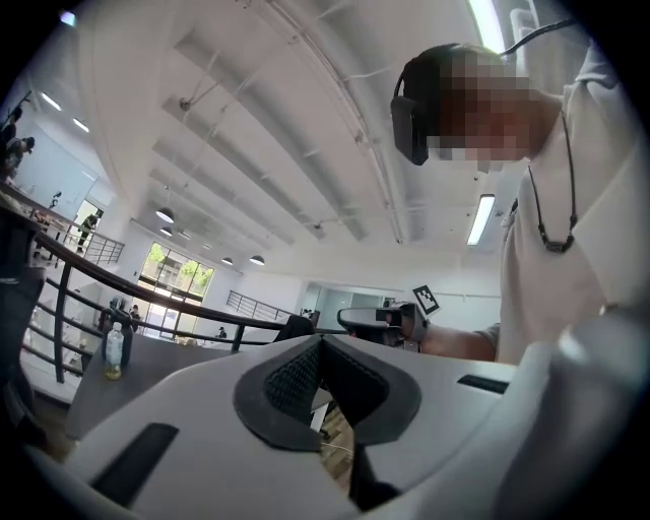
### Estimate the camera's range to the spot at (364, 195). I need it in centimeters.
276.3 centimeters.

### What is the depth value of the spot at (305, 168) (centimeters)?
232.3 centimeters.

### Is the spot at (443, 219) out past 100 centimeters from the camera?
Yes.

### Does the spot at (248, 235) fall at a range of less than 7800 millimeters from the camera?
Yes.

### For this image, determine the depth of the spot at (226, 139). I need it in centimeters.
213.6 centimeters.

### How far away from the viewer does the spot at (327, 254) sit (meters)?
4.662 meters.

